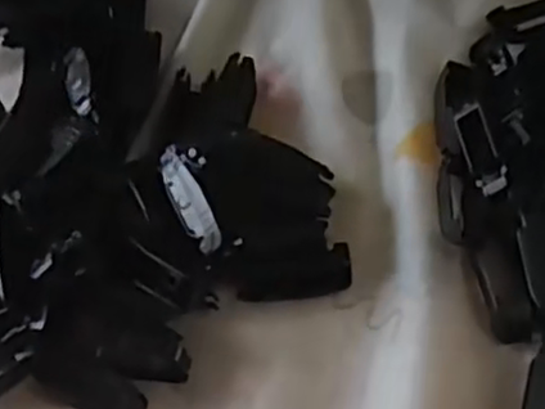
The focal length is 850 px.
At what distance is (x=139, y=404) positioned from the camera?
1.114 ft

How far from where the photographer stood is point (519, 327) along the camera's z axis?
0.35 meters

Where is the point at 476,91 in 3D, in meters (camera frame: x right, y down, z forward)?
(0.095, -0.051, 0.388)

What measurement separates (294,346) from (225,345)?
3.0cm

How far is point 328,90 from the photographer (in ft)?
1.36

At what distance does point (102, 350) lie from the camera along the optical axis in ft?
1.12

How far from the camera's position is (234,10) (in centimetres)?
44.8

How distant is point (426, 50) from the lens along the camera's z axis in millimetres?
415

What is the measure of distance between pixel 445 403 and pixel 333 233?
0.09 m

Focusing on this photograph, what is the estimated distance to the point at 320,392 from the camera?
1.126 feet

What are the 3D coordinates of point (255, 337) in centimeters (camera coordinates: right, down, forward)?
(-0.7, 5.7, 36.0)

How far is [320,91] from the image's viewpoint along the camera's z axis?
415 millimetres

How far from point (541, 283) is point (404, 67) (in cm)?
12.9

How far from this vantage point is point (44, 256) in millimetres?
347

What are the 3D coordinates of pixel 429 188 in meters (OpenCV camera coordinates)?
(0.071, -0.007, 0.377)

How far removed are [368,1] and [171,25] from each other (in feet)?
0.34
